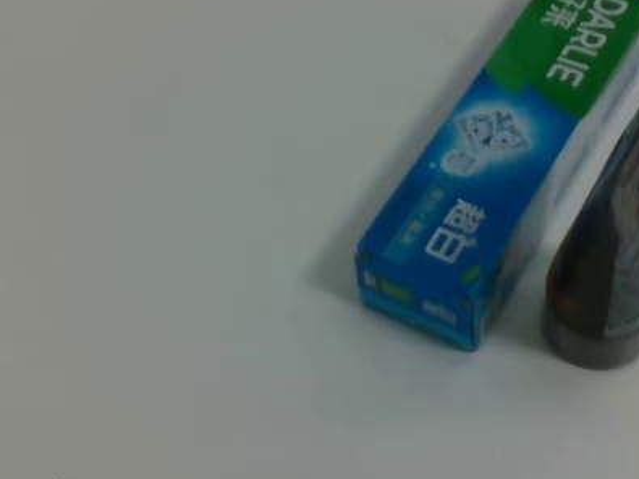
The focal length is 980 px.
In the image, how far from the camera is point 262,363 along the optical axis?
1.397 feet

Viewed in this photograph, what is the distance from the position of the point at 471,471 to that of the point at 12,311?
0.705 feet

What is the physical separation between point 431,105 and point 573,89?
0.285 ft

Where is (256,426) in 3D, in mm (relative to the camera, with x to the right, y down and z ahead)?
(-26, 77, 408)

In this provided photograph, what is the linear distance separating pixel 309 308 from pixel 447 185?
83mm

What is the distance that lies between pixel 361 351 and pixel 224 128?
15.5 centimetres

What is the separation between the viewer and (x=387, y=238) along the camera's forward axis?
410 millimetres

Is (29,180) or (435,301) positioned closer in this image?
(435,301)

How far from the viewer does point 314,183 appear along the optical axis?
19.22 inches

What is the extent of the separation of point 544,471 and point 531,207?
10.9 cm

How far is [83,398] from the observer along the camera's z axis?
16.59 inches

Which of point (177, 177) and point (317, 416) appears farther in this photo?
point (177, 177)

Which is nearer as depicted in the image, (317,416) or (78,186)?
(317,416)

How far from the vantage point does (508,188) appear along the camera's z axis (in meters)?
0.420

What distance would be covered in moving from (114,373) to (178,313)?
1.51 inches

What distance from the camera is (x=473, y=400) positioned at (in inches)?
16.09

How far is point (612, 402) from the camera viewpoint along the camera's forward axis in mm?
404

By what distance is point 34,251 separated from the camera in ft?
1.549

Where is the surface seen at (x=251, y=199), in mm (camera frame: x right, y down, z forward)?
(-33, -19, 484)

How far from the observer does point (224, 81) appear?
21.19 inches

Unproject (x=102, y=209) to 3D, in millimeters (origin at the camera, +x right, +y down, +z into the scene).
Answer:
(-105, -15, 486)
